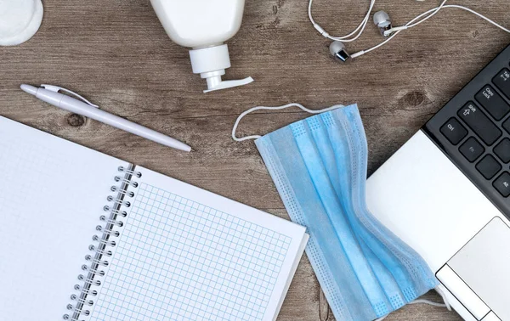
Tell me how long the pen clip is, end to end. [cm] Answer: 4.9 centimetres.
Estimate the actual length of the black keyboard key at [479, 123]. [cm] Answer: 3.5 centimetres.
The white ballpoint pen, length end to end (cm)? Answer: 14.3 centimetres.
